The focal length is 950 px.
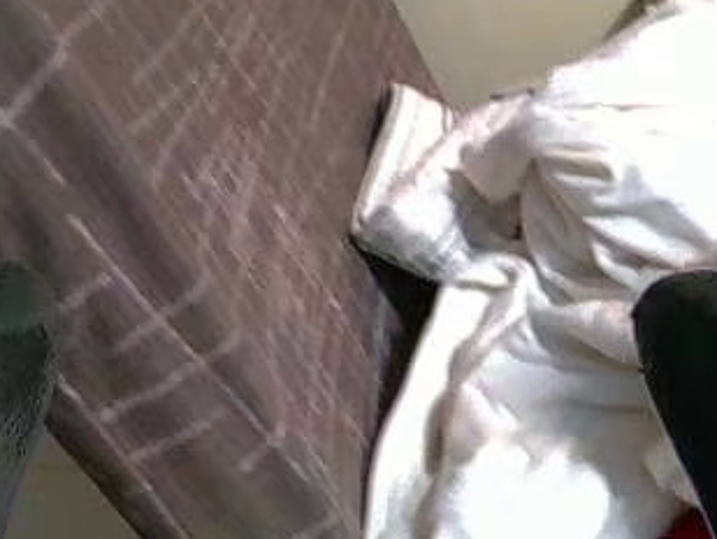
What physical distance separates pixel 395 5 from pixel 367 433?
31.4 centimetres

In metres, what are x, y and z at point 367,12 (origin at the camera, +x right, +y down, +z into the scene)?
(0.005, -0.138, 0.506)

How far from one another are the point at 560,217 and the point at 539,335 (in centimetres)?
5.0

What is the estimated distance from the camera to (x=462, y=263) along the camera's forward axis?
16.16 inches

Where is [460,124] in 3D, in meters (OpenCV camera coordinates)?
(0.049, -0.070, 0.461)

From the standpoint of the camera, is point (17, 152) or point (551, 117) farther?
point (551, 117)

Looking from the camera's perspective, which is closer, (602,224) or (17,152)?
(17,152)

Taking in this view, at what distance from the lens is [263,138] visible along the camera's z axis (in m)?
0.372

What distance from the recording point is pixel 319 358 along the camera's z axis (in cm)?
35.2

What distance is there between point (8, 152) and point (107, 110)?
0.135 feet

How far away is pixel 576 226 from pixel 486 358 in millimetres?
61

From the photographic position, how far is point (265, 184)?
0.359 m

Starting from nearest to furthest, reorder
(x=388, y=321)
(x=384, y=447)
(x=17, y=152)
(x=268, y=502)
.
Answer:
1. (x=17, y=152)
2. (x=268, y=502)
3. (x=384, y=447)
4. (x=388, y=321)

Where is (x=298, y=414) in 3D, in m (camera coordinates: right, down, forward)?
(-0.020, 0.048, 0.315)

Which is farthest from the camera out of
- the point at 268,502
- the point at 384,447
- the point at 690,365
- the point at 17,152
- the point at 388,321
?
the point at 388,321

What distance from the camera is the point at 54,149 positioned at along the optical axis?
250mm

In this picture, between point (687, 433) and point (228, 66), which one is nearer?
point (687, 433)

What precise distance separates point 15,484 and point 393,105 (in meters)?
0.397

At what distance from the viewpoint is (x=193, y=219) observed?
300 millimetres

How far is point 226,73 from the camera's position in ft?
1.179

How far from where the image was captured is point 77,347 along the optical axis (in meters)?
0.259

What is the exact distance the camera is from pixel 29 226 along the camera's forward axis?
0.247m

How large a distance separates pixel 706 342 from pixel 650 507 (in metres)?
0.213
